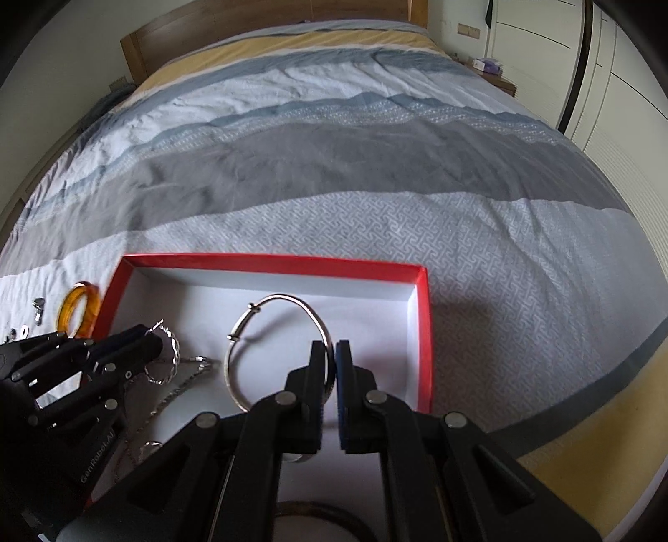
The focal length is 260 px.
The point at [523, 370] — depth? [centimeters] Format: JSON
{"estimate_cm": 12.0}
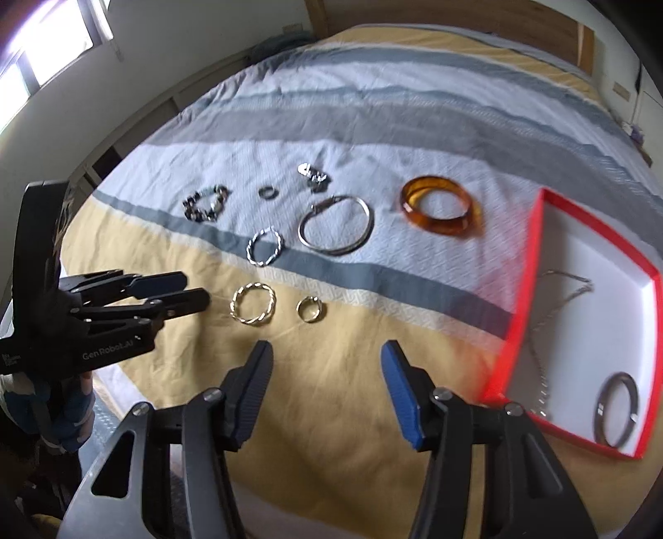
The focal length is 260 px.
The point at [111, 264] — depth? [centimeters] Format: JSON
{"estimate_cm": 28.0}
